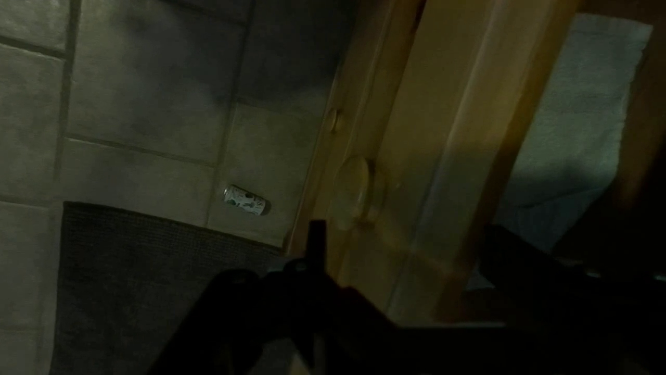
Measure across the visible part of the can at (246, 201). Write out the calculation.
Real span ≈ 12.3 cm
Edge pixels: (223, 191), (269, 211)
Span in the image = √((269 - 223)² + (211 - 191)²) = 50 px
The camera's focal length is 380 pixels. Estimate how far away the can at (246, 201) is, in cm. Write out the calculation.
Distance = focal length · real span / span in the image = 380 · 12.3 / 50 = 93.5 cm
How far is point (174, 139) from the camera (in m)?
0.845
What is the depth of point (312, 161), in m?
0.899
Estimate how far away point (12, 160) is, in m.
0.777
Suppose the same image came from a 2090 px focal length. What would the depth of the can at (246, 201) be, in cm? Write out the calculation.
Distance = focal length · real span / span in the image = 2090 · 12.3 / 50 = 514.1 cm
